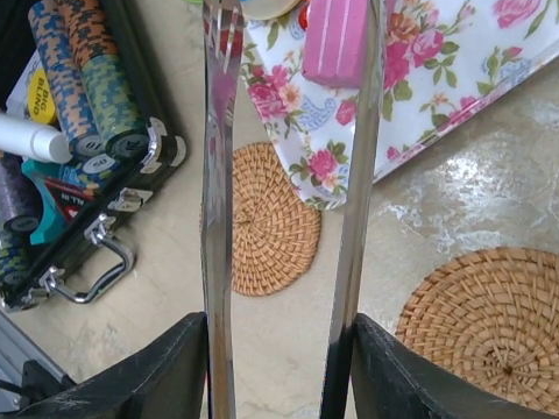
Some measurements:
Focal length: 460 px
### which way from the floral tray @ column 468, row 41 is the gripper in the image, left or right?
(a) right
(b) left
(b)

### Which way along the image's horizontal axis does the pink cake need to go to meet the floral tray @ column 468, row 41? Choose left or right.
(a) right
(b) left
(a)

